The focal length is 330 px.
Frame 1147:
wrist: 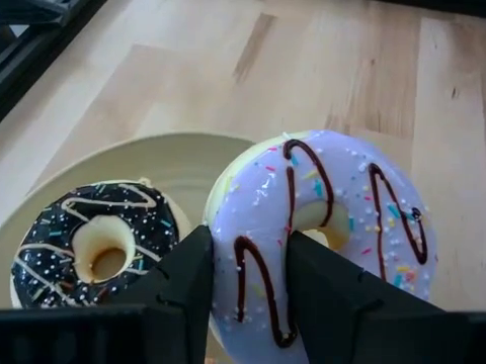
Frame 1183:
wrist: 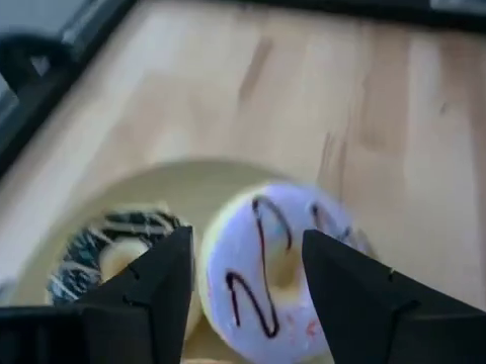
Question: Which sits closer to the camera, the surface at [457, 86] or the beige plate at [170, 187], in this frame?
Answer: the beige plate at [170, 187]

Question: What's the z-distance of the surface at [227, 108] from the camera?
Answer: 10.4 in

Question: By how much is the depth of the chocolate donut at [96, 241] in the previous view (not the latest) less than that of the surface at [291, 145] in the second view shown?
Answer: 3.9 in

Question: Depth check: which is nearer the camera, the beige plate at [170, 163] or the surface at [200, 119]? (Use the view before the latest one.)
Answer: the beige plate at [170, 163]

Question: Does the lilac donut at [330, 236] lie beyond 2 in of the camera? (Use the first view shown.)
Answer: yes

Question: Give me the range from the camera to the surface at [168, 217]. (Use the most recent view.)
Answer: 6.8 in

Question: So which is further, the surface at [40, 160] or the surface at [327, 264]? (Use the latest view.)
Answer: the surface at [40, 160]

